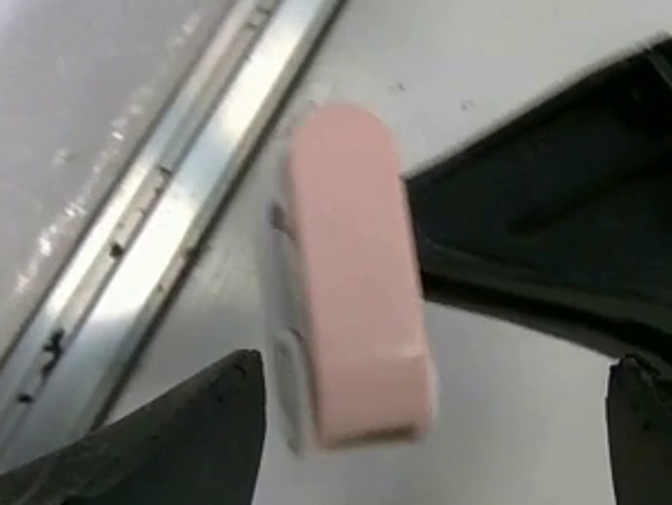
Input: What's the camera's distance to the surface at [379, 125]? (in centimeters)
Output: 17.2 centimeters.
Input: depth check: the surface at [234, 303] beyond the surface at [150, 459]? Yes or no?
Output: Yes.
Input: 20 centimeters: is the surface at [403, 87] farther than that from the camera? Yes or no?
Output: Yes.
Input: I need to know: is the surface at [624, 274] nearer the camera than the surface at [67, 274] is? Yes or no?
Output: Yes.
